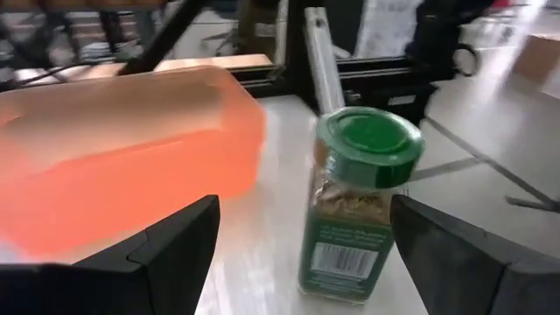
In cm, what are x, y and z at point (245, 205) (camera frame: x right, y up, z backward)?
(-3.0, -3.7, -23.1)

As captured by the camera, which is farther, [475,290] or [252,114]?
[252,114]

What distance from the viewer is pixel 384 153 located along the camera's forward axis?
110 mm

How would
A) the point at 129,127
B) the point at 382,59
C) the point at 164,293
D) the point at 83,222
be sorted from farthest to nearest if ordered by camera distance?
the point at 382,59 > the point at 129,127 > the point at 83,222 > the point at 164,293

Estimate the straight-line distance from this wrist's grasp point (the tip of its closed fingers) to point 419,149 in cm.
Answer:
5.1

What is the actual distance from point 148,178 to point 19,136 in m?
0.132

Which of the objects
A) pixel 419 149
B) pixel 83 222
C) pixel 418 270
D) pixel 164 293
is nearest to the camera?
pixel 164 293

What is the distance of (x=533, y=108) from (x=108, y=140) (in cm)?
278.4

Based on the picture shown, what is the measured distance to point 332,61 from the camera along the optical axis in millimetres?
335

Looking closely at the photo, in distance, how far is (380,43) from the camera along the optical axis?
100.71 inches

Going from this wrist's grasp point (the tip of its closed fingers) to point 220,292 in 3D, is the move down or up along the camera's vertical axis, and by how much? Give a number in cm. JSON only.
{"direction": "down", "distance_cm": 6.2}

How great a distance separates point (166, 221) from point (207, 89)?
23.6 centimetres

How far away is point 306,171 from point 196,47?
10.125 feet

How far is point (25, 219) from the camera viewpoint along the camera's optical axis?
169 millimetres

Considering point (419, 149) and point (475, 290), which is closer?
point (475, 290)

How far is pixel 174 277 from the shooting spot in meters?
0.069

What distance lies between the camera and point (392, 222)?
102 mm

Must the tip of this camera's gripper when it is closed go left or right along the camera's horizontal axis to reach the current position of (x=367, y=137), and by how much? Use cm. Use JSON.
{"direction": "right", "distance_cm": 2.5}

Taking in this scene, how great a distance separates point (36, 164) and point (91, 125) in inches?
2.11

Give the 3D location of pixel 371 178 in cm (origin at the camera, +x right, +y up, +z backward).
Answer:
(3.4, -0.7, -10.9)

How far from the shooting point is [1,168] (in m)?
0.194

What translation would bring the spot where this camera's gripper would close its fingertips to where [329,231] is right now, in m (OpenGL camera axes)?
(0.012, -0.014, -0.021)

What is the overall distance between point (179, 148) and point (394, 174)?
0.136m

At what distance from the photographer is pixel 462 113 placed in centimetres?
200.7

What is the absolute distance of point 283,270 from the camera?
0.609 feet

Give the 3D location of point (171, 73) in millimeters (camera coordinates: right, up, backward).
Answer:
(-110, 85, -279)
